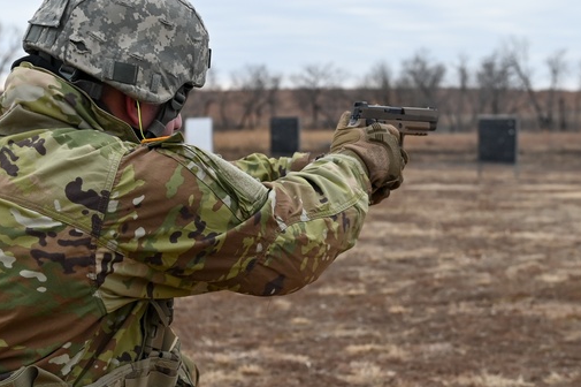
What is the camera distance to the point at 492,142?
87.0 ft

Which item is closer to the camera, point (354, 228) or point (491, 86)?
point (354, 228)

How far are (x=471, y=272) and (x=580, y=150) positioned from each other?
923 inches

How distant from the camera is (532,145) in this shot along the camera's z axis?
35.4 m

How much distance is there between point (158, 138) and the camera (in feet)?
6.58

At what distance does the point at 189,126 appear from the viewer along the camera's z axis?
26.4 meters

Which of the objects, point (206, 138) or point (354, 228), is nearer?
point (354, 228)

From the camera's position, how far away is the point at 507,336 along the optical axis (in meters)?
7.42

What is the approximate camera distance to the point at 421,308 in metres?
8.59

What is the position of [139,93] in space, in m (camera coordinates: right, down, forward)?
(-0.29, -0.19, 2.01)

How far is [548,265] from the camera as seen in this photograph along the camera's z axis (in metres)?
10.6

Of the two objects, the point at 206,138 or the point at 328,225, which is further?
the point at 206,138

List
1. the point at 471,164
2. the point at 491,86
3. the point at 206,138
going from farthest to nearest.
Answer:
the point at 491,86
the point at 471,164
the point at 206,138

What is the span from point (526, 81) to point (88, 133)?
44853 mm

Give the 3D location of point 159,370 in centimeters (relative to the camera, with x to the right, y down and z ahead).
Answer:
(-26, 35, 207)

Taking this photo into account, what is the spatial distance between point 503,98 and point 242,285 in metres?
48.5

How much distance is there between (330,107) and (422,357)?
31.9m

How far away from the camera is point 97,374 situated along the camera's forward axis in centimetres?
196

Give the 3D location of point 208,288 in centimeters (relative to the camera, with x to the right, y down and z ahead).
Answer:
(-15, 18, 197)

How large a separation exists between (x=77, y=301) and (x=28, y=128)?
35 cm

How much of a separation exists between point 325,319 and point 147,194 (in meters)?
6.48

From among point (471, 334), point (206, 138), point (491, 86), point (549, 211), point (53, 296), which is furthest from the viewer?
point (491, 86)

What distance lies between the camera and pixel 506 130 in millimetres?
26328
